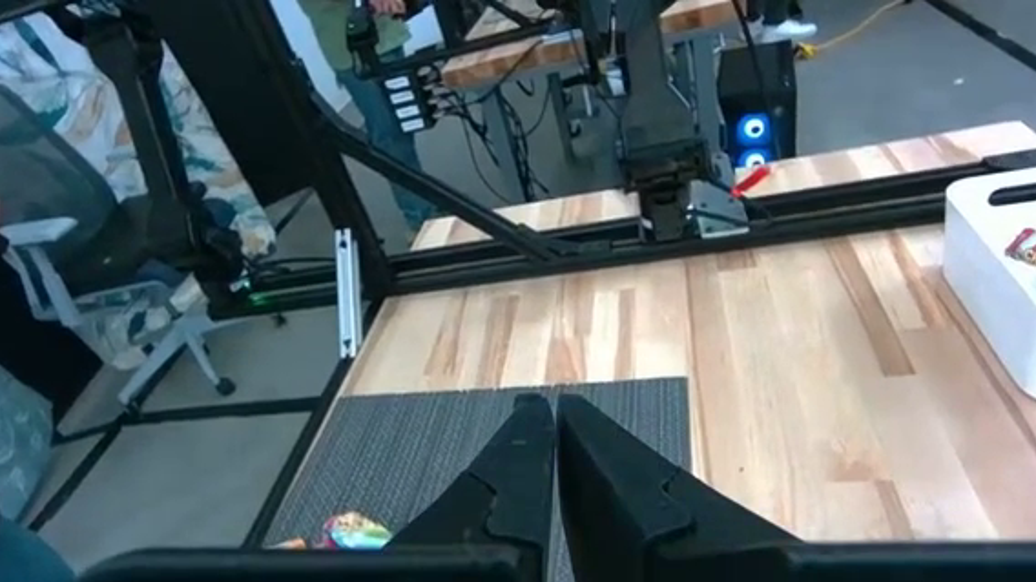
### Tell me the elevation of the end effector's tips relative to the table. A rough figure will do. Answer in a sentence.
The tips are 12 inches up.

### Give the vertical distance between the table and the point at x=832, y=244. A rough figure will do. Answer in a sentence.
Its height is 0 inches.

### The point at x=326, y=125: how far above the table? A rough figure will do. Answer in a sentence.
It's 9 inches up.

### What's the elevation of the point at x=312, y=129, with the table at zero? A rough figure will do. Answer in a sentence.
It's 9 inches up.

